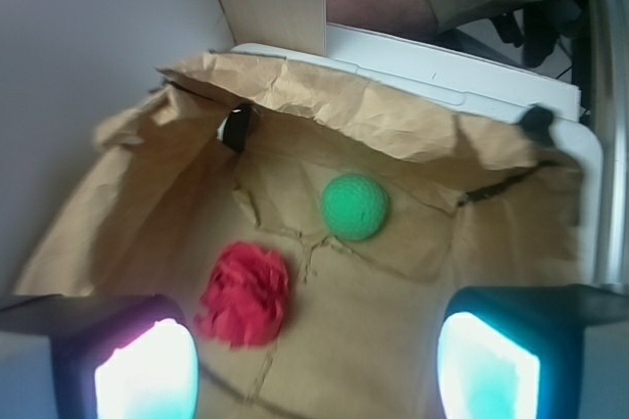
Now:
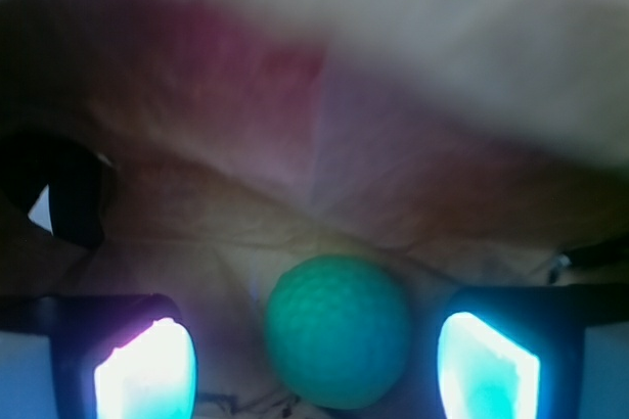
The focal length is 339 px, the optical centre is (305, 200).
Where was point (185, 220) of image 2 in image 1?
[288, 145]
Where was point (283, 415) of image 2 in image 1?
[322, 242]
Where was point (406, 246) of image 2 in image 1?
[392, 176]
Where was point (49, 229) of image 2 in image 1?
[221, 139]
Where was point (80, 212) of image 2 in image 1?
[237, 133]
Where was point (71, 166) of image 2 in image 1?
[239, 111]
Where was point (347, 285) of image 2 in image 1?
[360, 186]
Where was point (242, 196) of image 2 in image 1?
[319, 139]
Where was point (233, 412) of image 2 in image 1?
[300, 237]
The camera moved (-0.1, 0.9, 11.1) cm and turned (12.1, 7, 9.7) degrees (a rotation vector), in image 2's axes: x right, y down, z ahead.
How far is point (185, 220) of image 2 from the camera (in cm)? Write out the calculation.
Match in image 1: (288, 145)
Lens distortion: small
Without the rotation = (288, 145) rotated by (-12.1, -7, -9.7) degrees = (243, 224)
Disparity in x = 243 - 185 = 58 px
Pixels from centre = 243 - 305 = -62 px
Depth = (focal length · move right - pixels from centre · move ahead) / disparity = (339 · (-0.1) - (-62) · 11.1) / 58 = (-33.9 - (-688.2)) / 58 = 654.3 / 58 = 11.3 cm
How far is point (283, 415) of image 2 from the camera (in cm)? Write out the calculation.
Match in image 1: (322, 242)
Lens distortion: too large to triangulate
Depth ≈ 9.5 cm
